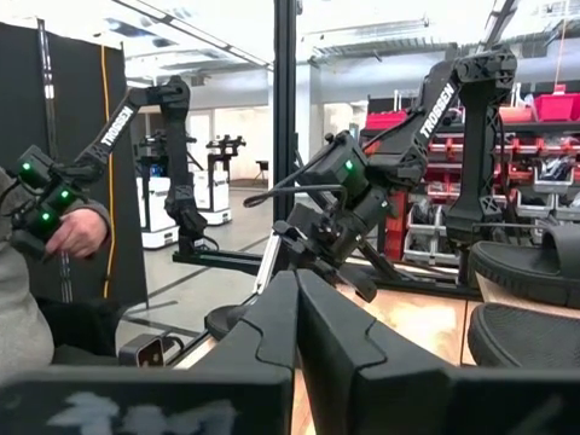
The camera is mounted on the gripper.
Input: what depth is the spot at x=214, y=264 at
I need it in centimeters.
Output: Around 91.4 cm.
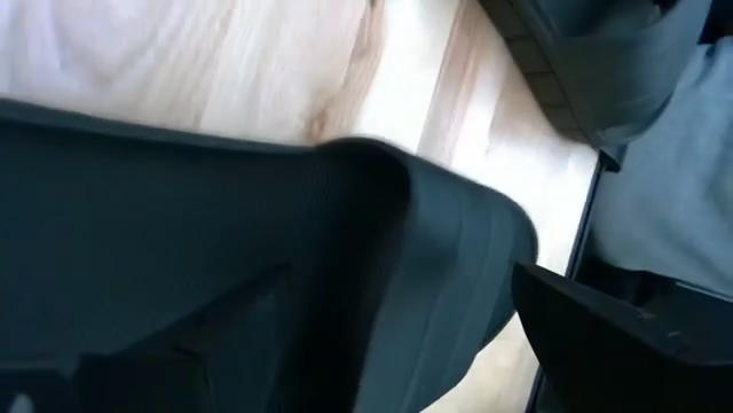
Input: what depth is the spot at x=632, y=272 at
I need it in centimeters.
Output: Around 69.8 cm.
